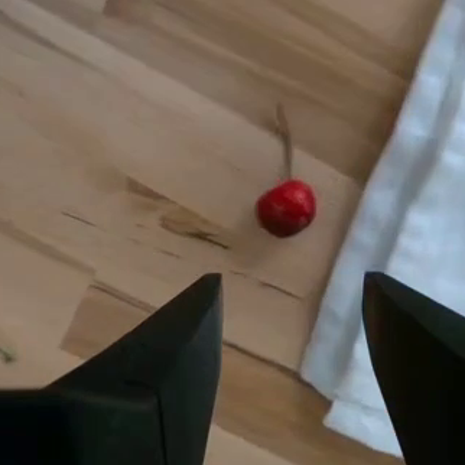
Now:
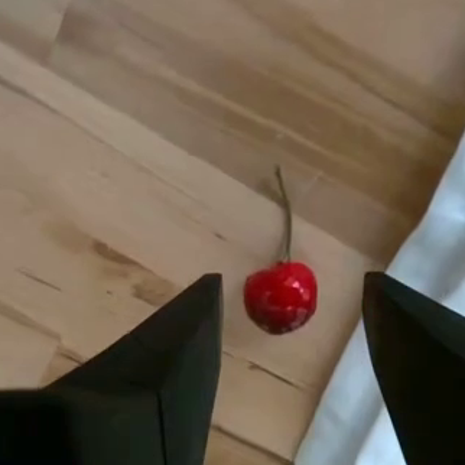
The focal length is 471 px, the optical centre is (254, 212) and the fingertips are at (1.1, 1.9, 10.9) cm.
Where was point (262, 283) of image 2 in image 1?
[272, 198]
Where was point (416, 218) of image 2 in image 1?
[384, 142]
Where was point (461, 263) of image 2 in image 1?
[423, 170]
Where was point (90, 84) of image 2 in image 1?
[129, 48]
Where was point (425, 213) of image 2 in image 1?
[391, 135]
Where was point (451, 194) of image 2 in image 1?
[411, 116]
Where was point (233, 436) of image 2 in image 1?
[246, 353]
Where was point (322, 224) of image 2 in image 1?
[314, 153]
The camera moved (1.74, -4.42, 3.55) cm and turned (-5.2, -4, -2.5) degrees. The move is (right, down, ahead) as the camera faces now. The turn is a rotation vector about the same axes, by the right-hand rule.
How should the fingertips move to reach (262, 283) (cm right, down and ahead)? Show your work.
Match in image 1: (272, 198)
Lens distortion: small
Corrected for the turn = (272, 198) rotated by (5.2, 4, 2.5) degrees = (307, 156)
Shift in y = 156 - 283 = -127 px
Pixels from centre = 156 - 212 = -56 px
Depth = (focal length · move down - pixels from centre · move ahead) / shift = (471 · (-4.42) - (-56) · 3.55) / (-127) = (-2081.82 - (-198.8)) / (-127) = -1883.02 / (-127) = 14.8 cm
Right of the camera = (x - centre x) · depth / focal length = (262 - 254) · 14.8 / 471 = 0.3 cm
Down from the camera = (y - centre y) · depth / focal length = (283 - 212) · 14.8 / 471 = 2.2 cm
From the fingertips = (right, down, depth) - fingertips = (0.3, 2.2, 14.8) - (1.1, 1.9, 10.9) = (-0.8, 0.3, 3.9) cm
If I closed now, would that point be between the fingertips? no
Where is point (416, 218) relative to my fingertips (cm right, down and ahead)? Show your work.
Match in image 1: (384, 142)
Lens distortion: small
Corrected for the turn = (384, 142) rotated by (5.2, 4, 2.5) degrees = (427, 102)
Shift in y = 102 - 218 = -116 px
Pixels from centre = 102 - 212 = -110 px
Depth = (focal length · move down - pixels from centre · move ahead) / shift = (471 · (-4.42) - (-110) · 3.55) / (-116) = (-2081.82 - (-390.5)) / (-116) = -1691.32 / (-116) = 14.6 cm
Right of the camera = (x - centre x) · depth / focal length = (416 - 254) · 14.6 / 471 = 5.0 cm
Down from the camera = (y - centre y) · depth / focal length = (218 - 212) · 14.6 / 471 = 0.2 cm
From the fingertips = (right, down, depth) - fingertips = (5.0, 0.2, 14.6) - (1.1, 1.9, 10.9) = (3.9, -1.7, 3.7) cm
If I closed now, would that point be between the fingertips? no
